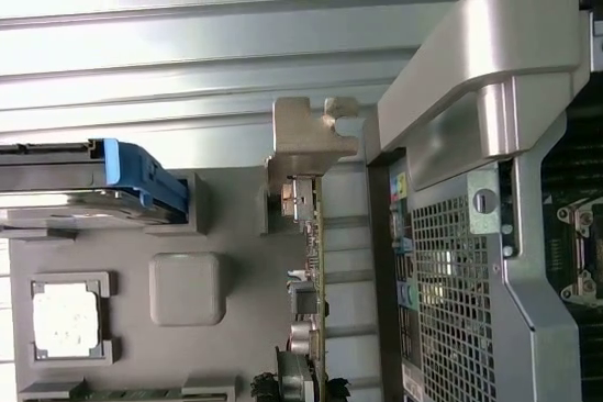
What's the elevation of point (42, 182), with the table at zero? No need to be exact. 16 centimeters
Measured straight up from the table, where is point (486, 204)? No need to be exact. 15 centimeters
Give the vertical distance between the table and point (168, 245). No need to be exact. 0 centimeters
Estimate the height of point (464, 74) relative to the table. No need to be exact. 16 centimeters
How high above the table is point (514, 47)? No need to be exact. 17 centimeters
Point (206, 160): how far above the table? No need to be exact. 0 centimeters
